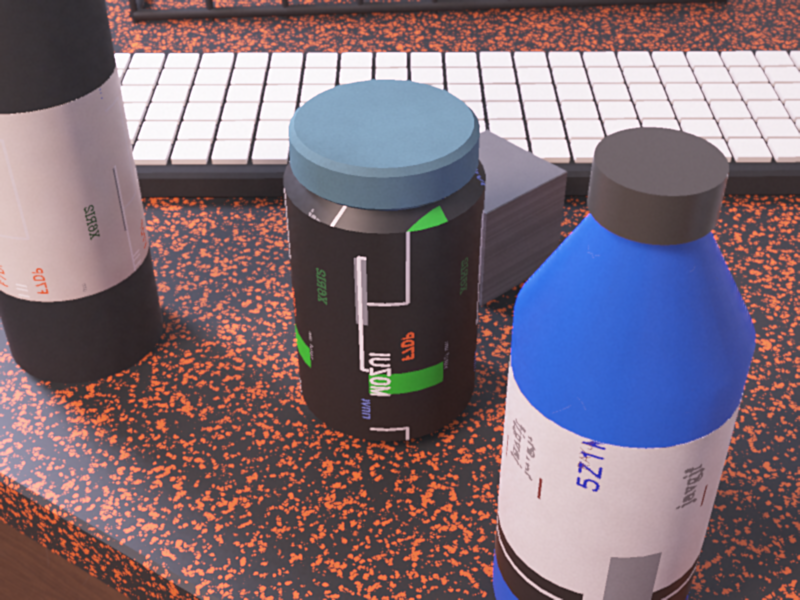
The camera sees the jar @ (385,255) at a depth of 12.9in.
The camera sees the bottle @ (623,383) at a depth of 9.8in.
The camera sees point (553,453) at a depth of 10.6in.
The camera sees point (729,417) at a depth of 10.4in.
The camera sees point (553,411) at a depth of 10.3in.
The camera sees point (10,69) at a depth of 13.0in.
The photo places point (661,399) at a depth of 9.8in.
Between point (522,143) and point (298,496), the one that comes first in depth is point (298,496).
